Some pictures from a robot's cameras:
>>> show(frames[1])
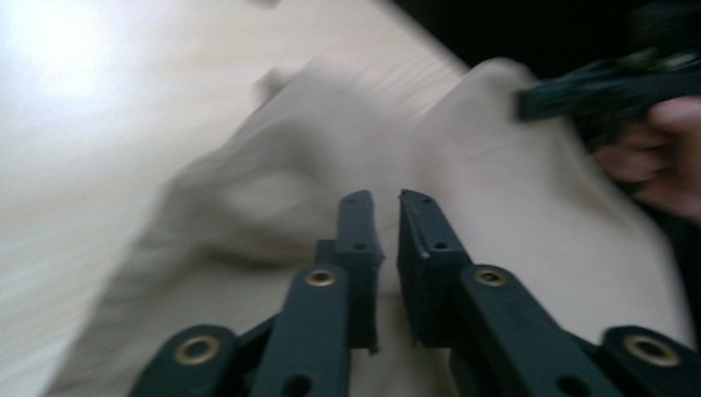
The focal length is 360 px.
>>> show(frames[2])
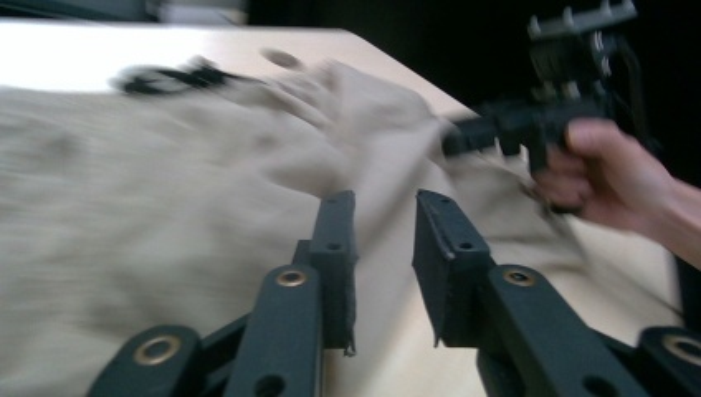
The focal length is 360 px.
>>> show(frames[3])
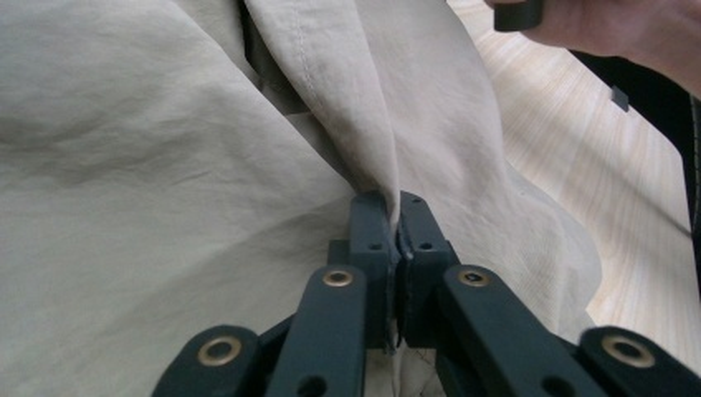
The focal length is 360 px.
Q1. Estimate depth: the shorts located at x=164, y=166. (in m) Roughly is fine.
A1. 0.09

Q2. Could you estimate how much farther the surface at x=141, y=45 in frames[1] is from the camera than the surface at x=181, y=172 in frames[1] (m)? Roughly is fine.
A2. 0.05

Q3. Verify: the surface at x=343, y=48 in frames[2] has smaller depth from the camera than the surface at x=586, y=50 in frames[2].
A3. No.

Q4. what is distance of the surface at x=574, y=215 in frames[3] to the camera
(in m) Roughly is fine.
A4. 0.21

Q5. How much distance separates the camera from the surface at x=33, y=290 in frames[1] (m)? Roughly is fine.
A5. 0.13

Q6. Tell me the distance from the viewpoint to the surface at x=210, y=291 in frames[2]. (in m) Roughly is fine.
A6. 0.18

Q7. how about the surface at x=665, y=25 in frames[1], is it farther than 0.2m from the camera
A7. Yes.

